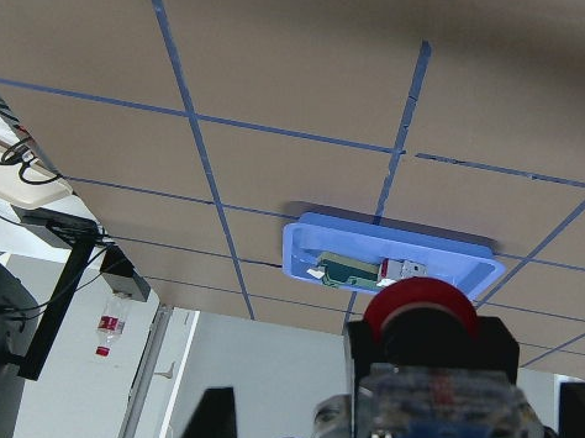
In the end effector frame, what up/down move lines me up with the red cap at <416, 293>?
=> up by 0.023 m
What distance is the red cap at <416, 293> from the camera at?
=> 0.190 m
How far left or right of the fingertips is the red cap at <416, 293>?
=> right by 0.009 m
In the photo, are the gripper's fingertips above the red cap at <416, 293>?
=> no
